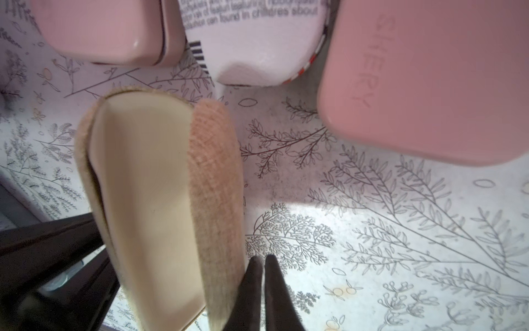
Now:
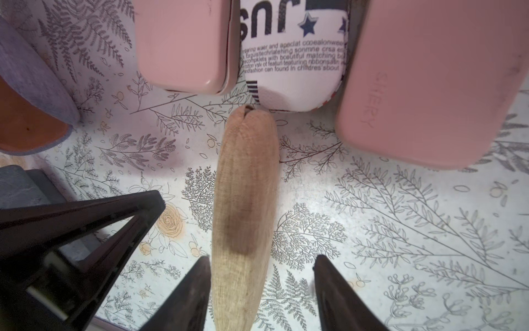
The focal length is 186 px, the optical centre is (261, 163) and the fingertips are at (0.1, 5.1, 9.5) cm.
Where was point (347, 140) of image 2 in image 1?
[333, 127]
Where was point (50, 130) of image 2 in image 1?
out of view
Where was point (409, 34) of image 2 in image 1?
out of view
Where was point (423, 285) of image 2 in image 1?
[424, 294]
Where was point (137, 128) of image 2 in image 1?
[76, 116]
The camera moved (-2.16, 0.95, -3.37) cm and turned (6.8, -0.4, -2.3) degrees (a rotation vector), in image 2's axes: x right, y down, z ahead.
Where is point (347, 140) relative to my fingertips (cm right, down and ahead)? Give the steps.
Same point in image 1: (333, 127)
Lens distortion: small
Corrected for the turn = (333, 127) rotated by (-6.8, 0.4, 2.3) degrees = (334, 152)
Shift in x = 334 - 347 = -13 px
Pixels from centre = 334 - 261 = 73 px
Depth = (focal length * move right - pixels from centre * move ahead) / shift = (186 * (-2.16) - 73 * (-3.37)) / (-13) = (-401.76 - (-246.01)) / (-13) = -155.75 / (-13) = 12.0 cm
Right of the camera = (x - centre x) * depth / focal length = (347 - 261) * 12.0 / 186 = 5.5 cm
Down from the camera = (y - centre y) * depth / focal length = (140 - 163) * 12.0 / 186 = -1.5 cm
From the fingertips = (right, down, depth) - fingertips = (5.5, -1.5, 12.0) - (0.1, 5.1, 9.5) = (5.4, -6.6, 2.5) cm
Between the fingers? no
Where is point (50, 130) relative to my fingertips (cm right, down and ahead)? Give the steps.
Same point in image 1: out of view, so can't triangulate
Depth ≈ 18.8 cm
Right of the camera ≈ -21.5 cm
Down from the camera ≈ -3.1 cm
From the fingertips = (right, down, depth) - fingertips = (-21.5, -3.1, 18.8) - (0.1, 5.1, 9.5) = (-21.6, -8.2, 9.3) cm
Between the fingers? no
